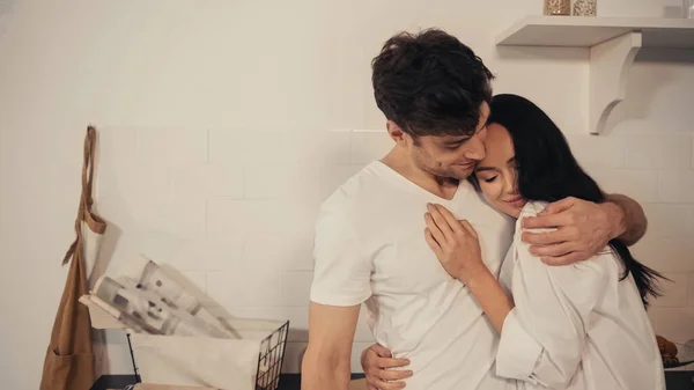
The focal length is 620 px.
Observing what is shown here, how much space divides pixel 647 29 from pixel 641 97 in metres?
0.26

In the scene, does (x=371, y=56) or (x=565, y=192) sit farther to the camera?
(x=371, y=56)

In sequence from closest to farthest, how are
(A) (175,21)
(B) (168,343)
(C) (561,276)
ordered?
1. (C) (561,276)
2. (B) (168,343)
3. (A) (175,21)

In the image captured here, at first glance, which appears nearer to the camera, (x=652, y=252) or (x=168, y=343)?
(x=168, y=343)

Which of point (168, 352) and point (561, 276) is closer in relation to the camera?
point (561, 276)

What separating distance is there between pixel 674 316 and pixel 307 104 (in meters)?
1.05

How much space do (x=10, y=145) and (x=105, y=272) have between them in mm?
379

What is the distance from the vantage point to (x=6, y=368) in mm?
1507

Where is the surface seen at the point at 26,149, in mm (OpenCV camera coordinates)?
(-770, -108, 1480)

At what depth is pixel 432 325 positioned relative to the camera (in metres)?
1.03

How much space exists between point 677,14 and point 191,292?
4.48 ft

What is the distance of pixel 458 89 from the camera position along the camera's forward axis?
909mm

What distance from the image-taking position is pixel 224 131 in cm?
147

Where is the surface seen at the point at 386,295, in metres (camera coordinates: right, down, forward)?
(0.07, 0.17, 1.06)

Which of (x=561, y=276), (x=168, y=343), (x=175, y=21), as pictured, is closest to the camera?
(x=561, y=276)

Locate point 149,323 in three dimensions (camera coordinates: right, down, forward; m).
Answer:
(-0.42, 0.27, 1.31)

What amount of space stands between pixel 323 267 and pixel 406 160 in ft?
0.82

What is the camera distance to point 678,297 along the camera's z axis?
154 cm

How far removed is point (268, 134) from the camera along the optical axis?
1474 mm

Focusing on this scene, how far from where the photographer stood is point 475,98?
0.93 meters

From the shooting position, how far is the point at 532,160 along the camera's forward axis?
1.02 m

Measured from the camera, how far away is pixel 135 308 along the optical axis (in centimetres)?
130

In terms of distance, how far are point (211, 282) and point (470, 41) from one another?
853mm
